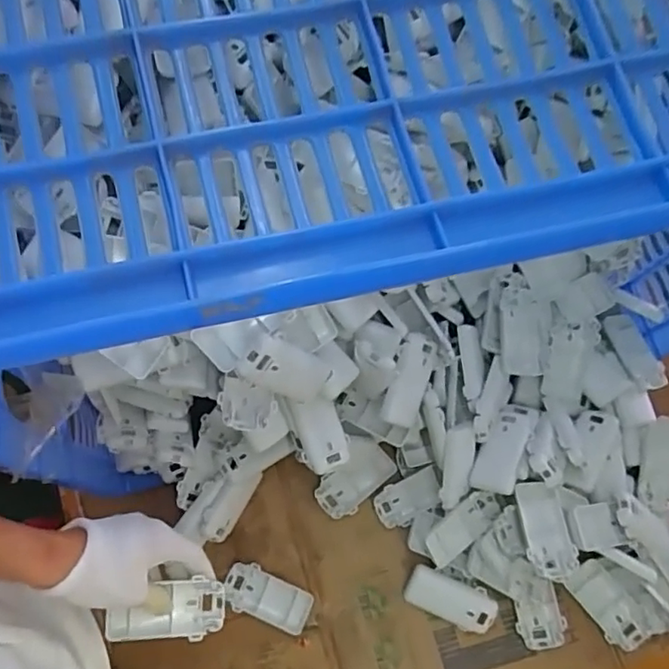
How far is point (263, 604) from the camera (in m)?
0.649
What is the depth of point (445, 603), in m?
0.631
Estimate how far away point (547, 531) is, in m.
0.596
